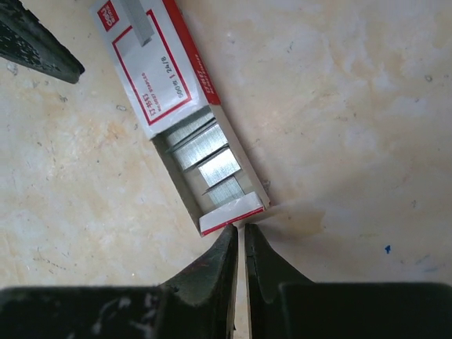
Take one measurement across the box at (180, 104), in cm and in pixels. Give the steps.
Physical size ≈ 3.9 cm
Edges: (141, 123), (214, 89)
Size in the image = √((214 - 141)² + (123 - 89)²) = 81 px
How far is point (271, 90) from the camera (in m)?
0.133
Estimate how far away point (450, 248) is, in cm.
12.2
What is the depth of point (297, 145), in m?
0.135
